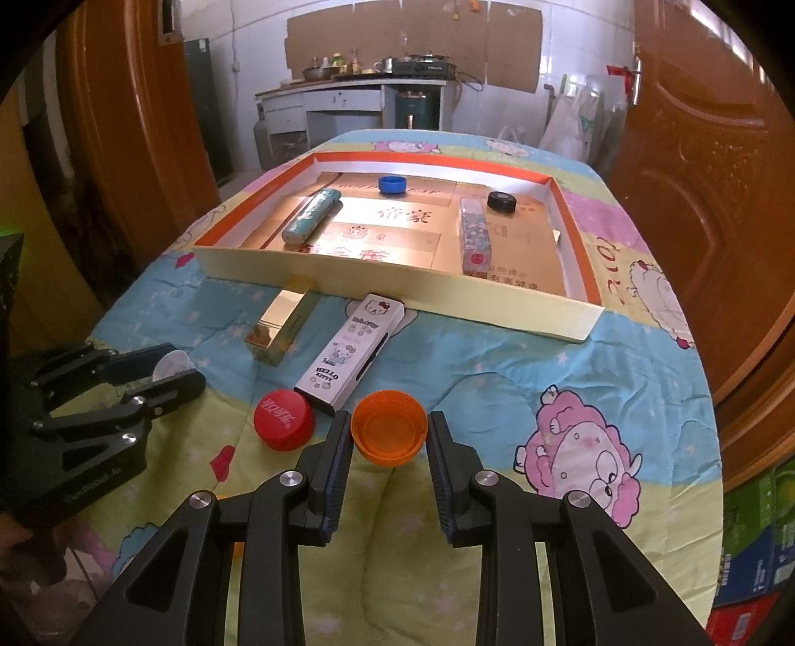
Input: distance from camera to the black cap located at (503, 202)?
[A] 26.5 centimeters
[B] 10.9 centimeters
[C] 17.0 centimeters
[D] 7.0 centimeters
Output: A
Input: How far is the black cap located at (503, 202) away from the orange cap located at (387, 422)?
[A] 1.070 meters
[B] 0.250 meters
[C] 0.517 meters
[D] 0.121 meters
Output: B
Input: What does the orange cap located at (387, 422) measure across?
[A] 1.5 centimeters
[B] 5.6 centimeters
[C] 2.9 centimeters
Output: C
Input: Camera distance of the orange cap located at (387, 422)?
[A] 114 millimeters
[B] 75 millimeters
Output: A
